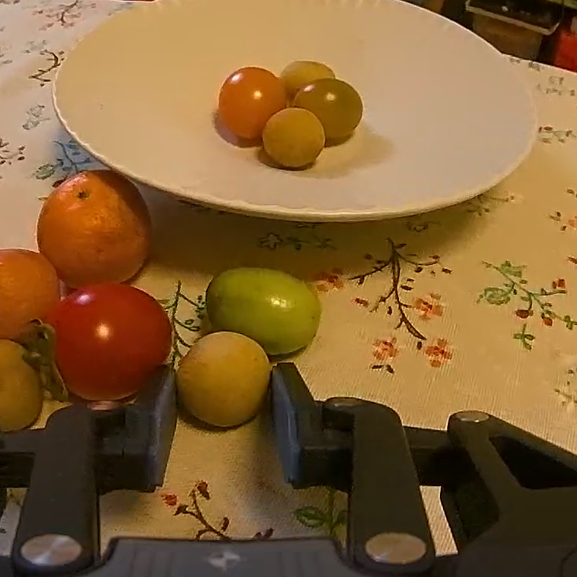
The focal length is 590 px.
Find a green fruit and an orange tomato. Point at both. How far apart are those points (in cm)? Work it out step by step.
Green fruit: pixel (267, 306), depth ≈ 17.0 cm
Orange tomato: pixel (250, 98), depth ≈ 25.1 cm
Offset across the image ≈ 8.2 cm
Depth offset = 25.1 − 17.0 = 8.1 cm
Distance = √(offset across the image² + depth offset²) = √(8.2² + 8.1²) = 11.5 cm
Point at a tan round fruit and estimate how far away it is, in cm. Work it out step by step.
Location: (294, 136)
Edges: (277, 164), (309, 111)
Size in pixels = √((309 − 277)² + (164 − 111)²) = 62 px
Real size ≈ 2.6 cm
Distance from the camera = focal length × real size / size in pixels = 590 × 2.6 / 62 = 24.7 cm
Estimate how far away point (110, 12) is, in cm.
42.3
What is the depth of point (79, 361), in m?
0.153
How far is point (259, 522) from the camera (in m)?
0.140
